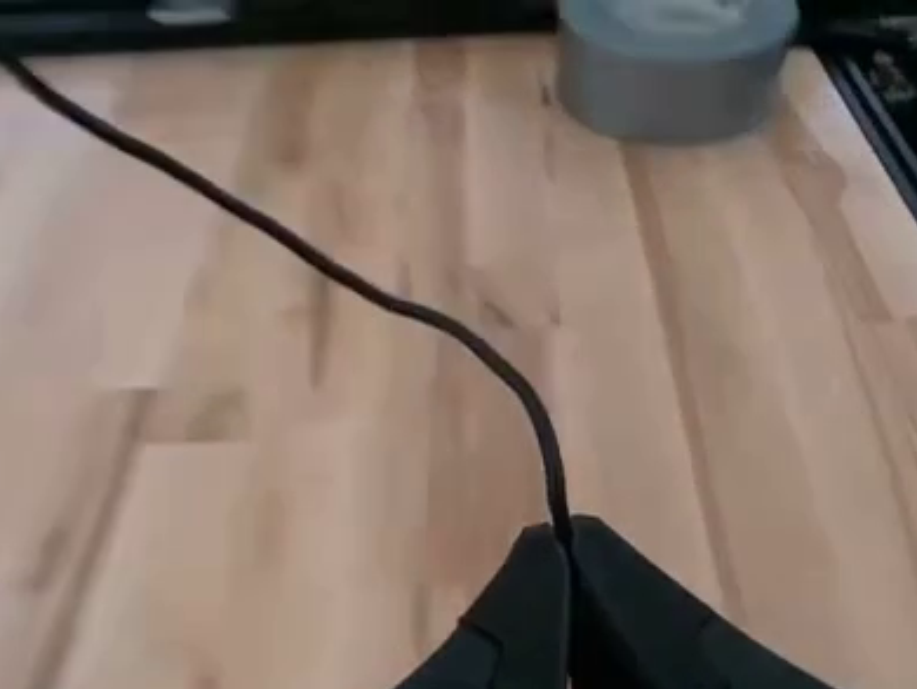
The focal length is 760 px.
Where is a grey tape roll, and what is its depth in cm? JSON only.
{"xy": [668, 62], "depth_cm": 40.3}
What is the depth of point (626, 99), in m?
0.424
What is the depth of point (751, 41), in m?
0.411
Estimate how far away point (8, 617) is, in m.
0.265
